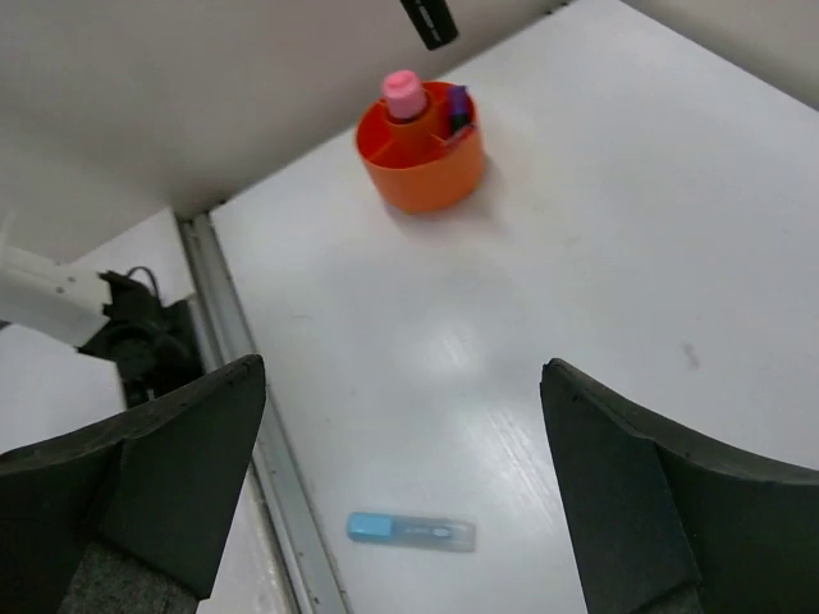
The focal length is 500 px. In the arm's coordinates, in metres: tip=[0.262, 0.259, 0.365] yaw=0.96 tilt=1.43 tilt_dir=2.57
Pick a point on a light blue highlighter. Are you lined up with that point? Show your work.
Light blue highlighter: at (442, 534)
Going straight down, the gripper lands at: (513, 530)
Offset right in the picture ≈ -0.061 m
Offset up in the picture ≈ -0.002 m
Picture right, in the arm's axes = (cos(yaw), sin(yaw)) = (cos(0.96), sin(0.96)) = (0.574, 0.819)
Picture up, in the arm's axes = (-sin(yaw), cos(yaw)) = (-0.819, 0.574)
Move = offset right × picture right + offset up × picture up = -0.061 × (0.574, 0.819) + (-0.002) × (-0.819, 0.574) = (-0.033, -0.051) m
New position = tip + move = (0.262, 0.259) + (-0.033, -0.051) = (0.229, 0.208) m
Length of the move = √((-0.033)² + (-0.051)²) = 0.061 m
Lined up (within 0.02 m)? 0.061 ≥ 0.02, so no
